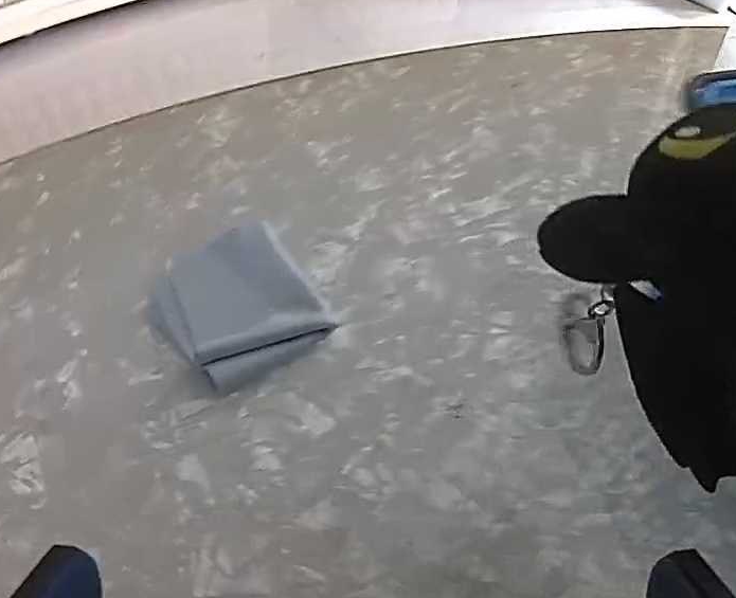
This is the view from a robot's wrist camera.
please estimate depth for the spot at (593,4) 148.1 centimetres.
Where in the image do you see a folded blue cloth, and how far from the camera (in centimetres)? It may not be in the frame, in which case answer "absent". (243,321), 30.7 centimetres
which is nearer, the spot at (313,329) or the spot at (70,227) The spot at (313,329).
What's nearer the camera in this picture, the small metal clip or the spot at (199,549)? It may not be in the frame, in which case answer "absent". The spot at (199,549).
